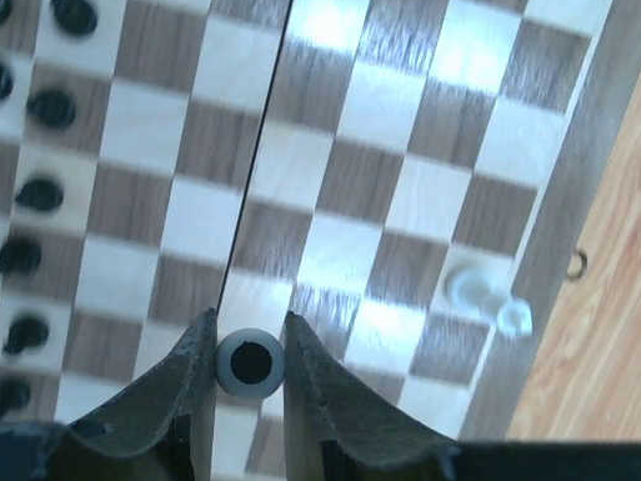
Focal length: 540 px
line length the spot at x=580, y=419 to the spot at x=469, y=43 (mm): 200
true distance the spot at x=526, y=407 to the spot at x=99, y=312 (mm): 216
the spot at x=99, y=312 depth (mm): 213
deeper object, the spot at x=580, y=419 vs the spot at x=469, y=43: spot at x=580, y=419
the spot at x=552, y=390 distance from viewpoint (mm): 286
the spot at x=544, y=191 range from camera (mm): 238
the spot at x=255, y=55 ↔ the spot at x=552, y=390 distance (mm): 220
